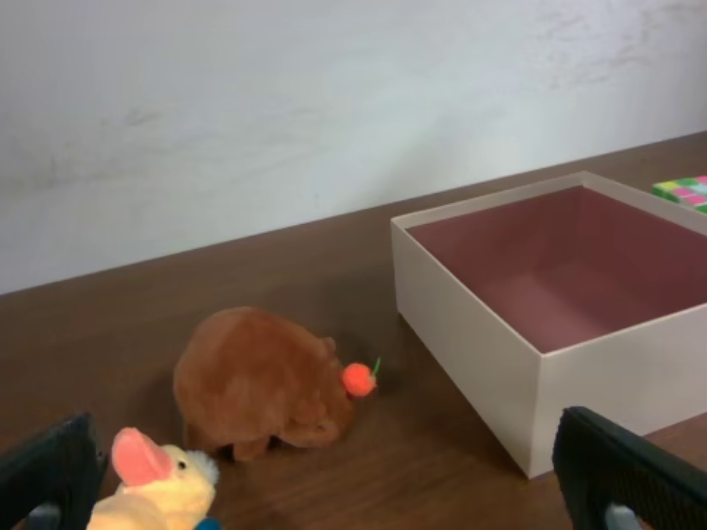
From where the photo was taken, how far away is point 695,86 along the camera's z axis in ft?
2.430

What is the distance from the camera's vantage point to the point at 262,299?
481mm

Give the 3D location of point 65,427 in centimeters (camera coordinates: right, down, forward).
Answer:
(-5.1, 2.9, 8.2)

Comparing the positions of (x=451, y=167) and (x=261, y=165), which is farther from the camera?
(x=451, y=167)

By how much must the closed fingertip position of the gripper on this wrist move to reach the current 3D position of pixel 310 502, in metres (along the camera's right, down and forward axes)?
(-0.020, 0.105, 0.182)

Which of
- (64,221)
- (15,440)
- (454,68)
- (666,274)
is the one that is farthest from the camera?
(454,68)

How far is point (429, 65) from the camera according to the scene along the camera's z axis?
60.0 cm

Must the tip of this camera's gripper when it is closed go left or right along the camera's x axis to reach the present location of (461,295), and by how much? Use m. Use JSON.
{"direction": "right", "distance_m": 0.072}

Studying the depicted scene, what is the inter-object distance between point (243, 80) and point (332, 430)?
412 millimetres

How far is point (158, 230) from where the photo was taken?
58.0 cm

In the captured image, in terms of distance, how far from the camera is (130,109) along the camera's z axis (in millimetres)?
515

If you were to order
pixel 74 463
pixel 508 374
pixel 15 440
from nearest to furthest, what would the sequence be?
pixel 74 463 < pixel 508 374 < pixel 15 440

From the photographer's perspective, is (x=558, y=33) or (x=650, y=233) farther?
(x=558, y=33)

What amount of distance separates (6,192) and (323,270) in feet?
1.186

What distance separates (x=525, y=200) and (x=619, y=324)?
0.127 meters

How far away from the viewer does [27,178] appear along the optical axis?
20.09 inches

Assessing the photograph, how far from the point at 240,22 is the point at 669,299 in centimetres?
49.0

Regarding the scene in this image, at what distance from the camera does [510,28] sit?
613 mm

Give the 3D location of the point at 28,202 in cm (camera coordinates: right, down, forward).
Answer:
(-36.6, -7.1, 52.1)

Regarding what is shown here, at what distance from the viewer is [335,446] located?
0.312 meters

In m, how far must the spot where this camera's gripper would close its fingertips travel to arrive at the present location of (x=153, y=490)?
0.190

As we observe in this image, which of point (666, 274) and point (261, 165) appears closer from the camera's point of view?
point (666, 274)

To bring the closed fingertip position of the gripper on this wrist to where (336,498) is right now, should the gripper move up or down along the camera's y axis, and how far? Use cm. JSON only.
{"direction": "down", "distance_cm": 10.3}

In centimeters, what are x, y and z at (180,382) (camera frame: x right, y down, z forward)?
(-10.8, 7.3, 29.3)

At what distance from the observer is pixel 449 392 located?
1.132 feet

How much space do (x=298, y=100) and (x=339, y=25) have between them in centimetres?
9.6

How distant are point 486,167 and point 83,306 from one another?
0.549 m
